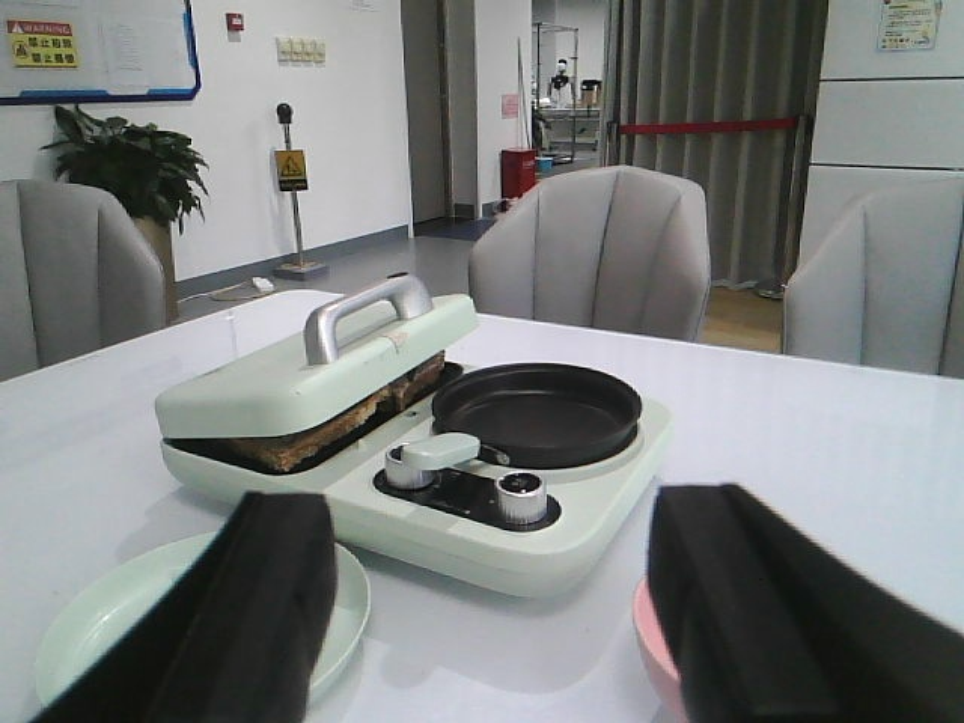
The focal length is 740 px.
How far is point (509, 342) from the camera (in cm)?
95.7
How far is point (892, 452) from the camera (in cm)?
65.7
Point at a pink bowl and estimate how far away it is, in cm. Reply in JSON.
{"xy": [657, 666], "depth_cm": 34.2}
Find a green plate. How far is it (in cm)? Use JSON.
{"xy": [101, 613], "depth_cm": 46.3}
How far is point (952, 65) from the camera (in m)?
2.701
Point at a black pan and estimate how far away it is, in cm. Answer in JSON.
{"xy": [550, 414], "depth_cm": 61.1}
